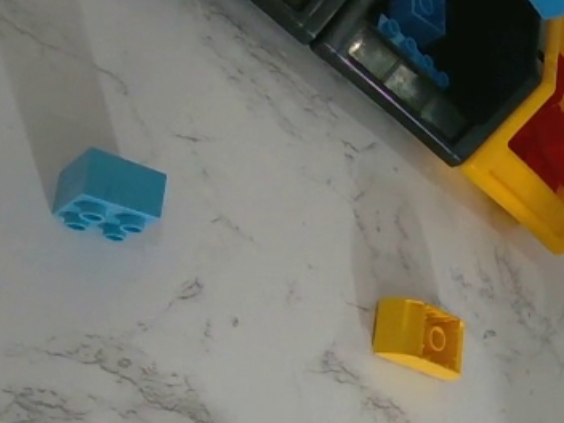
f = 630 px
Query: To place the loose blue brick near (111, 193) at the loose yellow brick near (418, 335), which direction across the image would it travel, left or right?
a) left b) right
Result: b) right
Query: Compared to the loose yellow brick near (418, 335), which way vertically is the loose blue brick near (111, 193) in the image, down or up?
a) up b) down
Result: a) up
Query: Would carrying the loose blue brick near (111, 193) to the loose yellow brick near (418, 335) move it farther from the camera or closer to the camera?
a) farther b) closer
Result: a) farther
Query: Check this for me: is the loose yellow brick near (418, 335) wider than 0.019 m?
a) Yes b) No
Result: a) Yes
